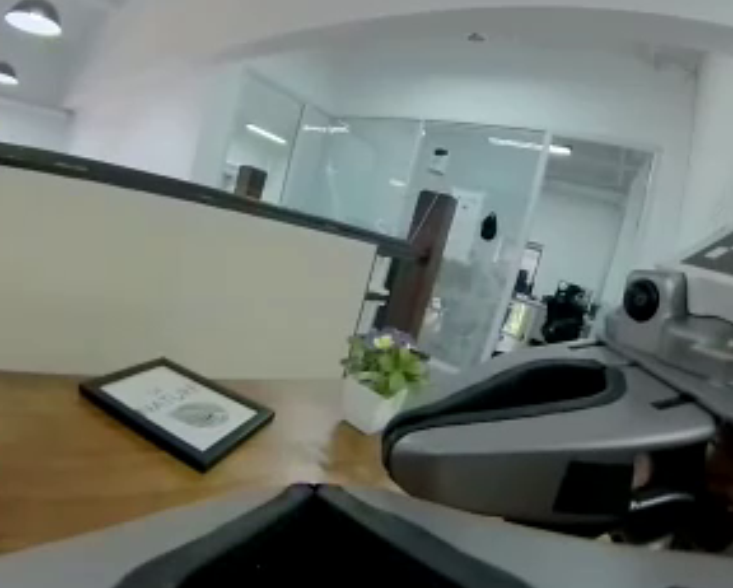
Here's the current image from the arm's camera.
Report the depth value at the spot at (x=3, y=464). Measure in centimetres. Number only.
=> 23.8
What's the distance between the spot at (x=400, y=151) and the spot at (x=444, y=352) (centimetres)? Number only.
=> 210.4
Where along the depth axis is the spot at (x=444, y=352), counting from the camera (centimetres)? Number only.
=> 373.0
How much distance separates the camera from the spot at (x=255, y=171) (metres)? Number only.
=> 2.481
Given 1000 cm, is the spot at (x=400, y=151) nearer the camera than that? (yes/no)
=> yes
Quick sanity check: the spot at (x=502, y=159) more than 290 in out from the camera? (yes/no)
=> no
